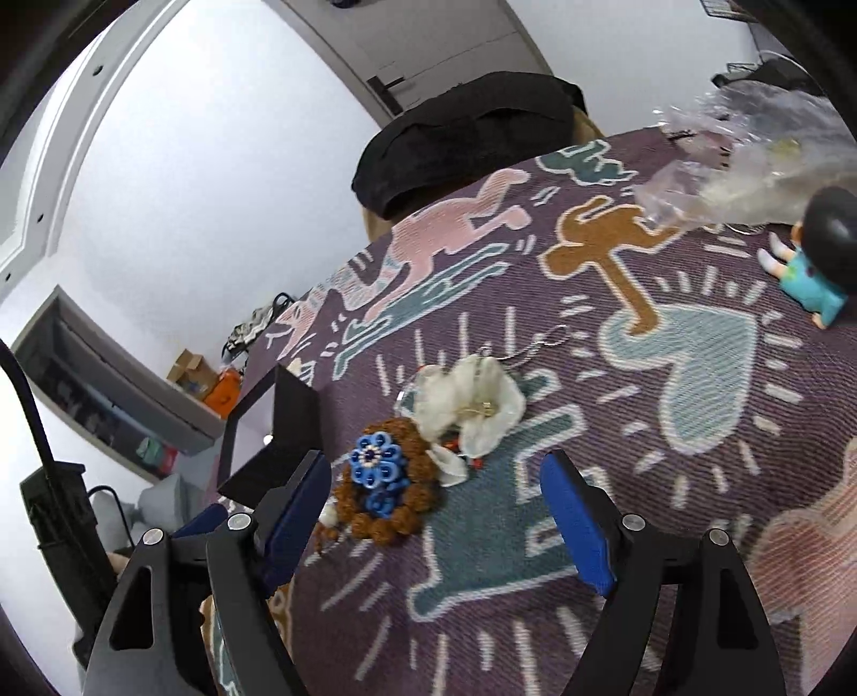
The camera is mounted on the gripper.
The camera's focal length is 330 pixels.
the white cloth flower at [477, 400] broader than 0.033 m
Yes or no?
yes
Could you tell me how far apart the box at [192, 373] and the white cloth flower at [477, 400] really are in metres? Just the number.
2.625
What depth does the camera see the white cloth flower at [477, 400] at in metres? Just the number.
0.208
